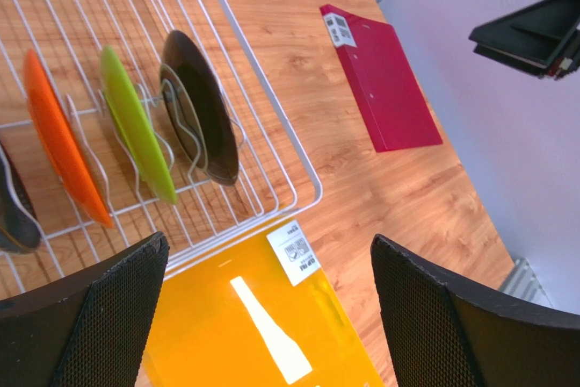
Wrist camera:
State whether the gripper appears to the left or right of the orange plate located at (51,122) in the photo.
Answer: right
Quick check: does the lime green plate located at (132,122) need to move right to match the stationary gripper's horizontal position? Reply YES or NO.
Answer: YES
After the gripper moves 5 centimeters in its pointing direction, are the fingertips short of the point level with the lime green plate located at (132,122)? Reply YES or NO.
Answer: YES
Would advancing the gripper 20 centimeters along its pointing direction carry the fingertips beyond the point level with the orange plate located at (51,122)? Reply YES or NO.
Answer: YES
